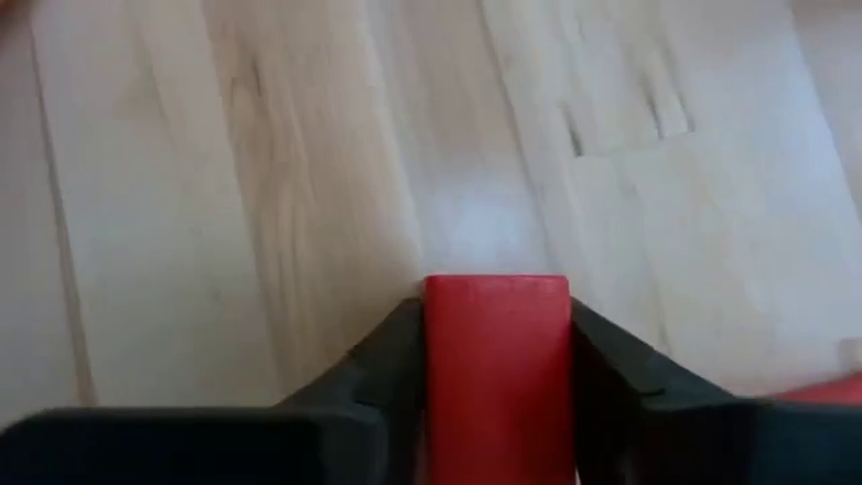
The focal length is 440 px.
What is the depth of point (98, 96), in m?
0.12
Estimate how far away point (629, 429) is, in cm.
6.3
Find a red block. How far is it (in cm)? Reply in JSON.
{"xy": [497, 364], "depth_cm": 8.7}
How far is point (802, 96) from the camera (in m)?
0.14
